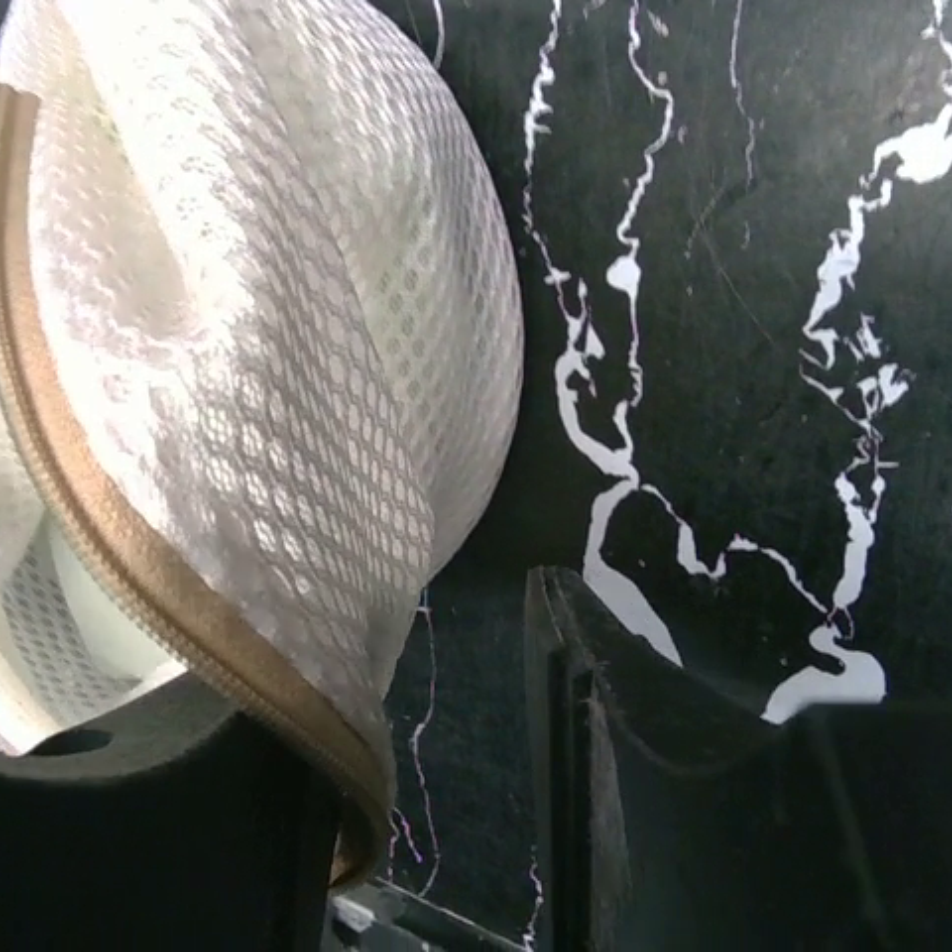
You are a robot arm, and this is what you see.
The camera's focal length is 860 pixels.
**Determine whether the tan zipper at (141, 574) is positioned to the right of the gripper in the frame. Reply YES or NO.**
NO

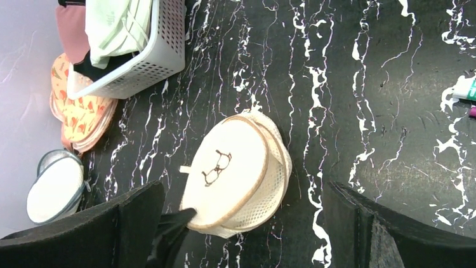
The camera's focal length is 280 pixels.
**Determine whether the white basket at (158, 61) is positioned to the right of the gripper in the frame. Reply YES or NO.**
NO

